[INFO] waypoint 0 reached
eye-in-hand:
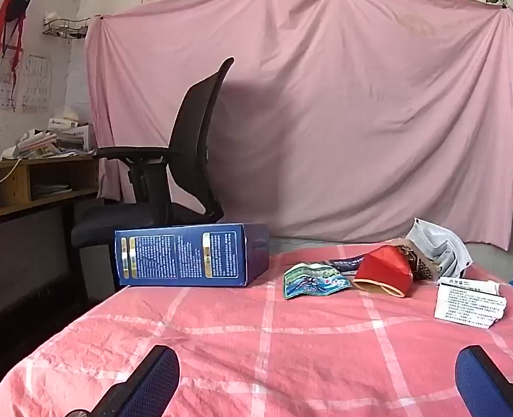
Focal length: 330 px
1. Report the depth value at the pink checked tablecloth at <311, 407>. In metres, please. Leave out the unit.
0.186
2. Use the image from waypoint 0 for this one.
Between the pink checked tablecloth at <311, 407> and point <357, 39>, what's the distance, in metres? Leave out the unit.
1.353
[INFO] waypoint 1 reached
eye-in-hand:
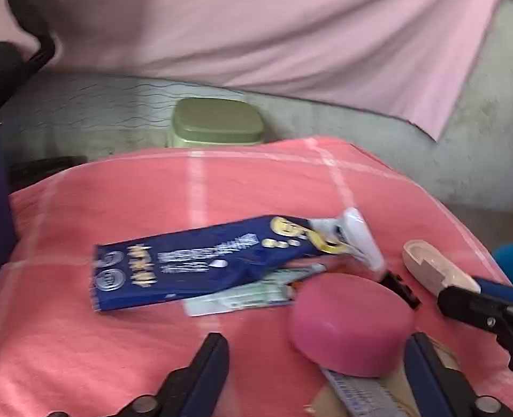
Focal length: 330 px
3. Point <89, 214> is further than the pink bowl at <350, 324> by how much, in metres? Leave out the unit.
0.063
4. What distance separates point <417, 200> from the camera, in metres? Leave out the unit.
0.261
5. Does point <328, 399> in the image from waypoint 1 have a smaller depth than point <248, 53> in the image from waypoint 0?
yes
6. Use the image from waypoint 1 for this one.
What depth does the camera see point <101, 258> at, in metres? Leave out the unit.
0.146
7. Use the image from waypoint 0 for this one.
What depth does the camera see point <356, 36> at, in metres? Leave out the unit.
1.183
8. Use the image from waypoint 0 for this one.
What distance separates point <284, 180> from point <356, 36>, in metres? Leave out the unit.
0.677
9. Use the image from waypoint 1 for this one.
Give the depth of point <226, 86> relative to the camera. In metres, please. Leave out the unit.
0.921
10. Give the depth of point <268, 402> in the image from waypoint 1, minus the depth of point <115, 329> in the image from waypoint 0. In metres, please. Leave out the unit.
-0.177
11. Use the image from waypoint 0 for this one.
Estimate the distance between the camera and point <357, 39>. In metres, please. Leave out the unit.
1.186
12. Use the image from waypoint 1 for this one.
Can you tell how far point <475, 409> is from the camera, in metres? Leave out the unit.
0.056
